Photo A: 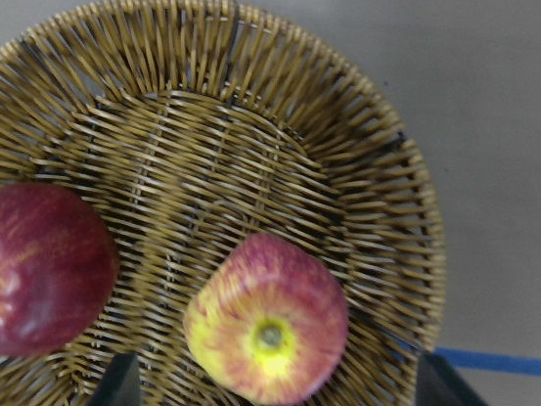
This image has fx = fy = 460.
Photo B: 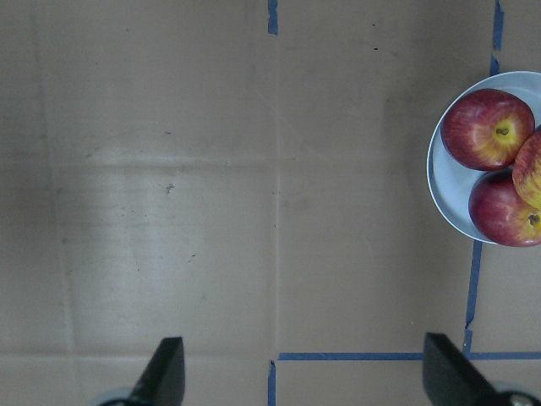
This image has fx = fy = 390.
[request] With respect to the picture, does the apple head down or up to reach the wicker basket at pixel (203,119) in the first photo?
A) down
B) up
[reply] B)
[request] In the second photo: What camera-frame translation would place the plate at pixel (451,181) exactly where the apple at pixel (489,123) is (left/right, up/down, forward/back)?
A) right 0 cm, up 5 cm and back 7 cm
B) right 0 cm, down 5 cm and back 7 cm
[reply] A)
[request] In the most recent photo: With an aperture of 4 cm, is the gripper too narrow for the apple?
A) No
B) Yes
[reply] B)
